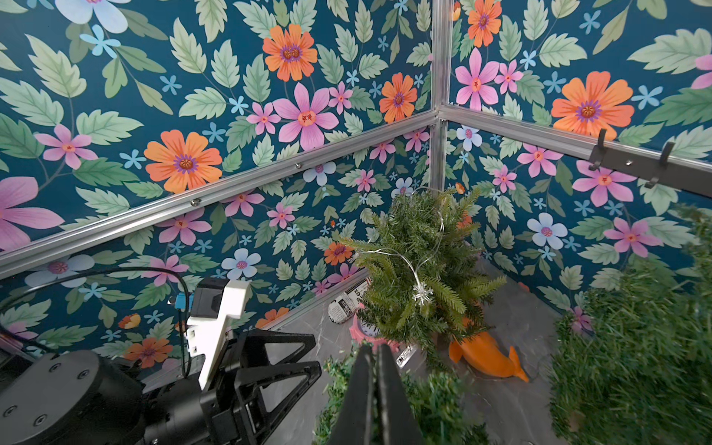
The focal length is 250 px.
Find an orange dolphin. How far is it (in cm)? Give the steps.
Pixel: (484, 358)
Opposite edges: (485, 373), (496, 343)
Size in pixels = √((496 − 485)² + (373 − 343)²) = 32 px
Real size ≈ 6.4 cm
Depth = focal length × real size / size in pixels = 250 × 6.4 / 32 = 50.0 cm
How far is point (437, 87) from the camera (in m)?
0.676
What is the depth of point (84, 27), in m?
0.344
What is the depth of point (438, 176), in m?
0.816
